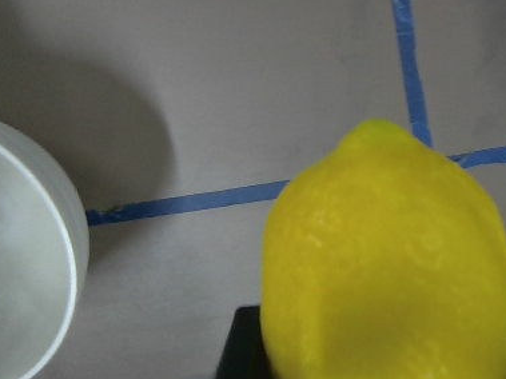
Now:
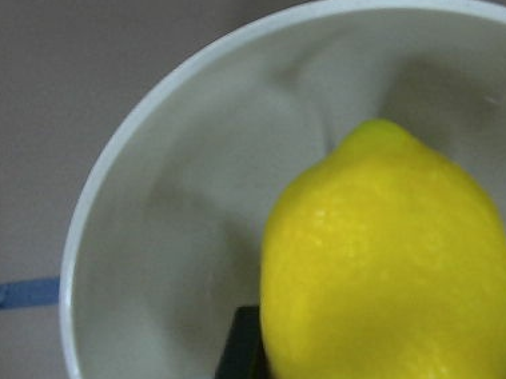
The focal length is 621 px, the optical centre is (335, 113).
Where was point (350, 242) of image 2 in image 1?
moved
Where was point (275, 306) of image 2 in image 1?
moved
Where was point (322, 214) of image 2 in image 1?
moved
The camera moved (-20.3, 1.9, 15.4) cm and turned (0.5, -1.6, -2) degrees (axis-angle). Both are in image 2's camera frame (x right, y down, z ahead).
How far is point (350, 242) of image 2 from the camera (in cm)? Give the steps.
Match in image 1: it moved, so can't triangulate
Estimated depth ~ 14.4 cm
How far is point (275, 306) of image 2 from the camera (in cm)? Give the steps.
Match in image 1: it moved, so can't triangulate
Estimated depth ~ 14.4 cm
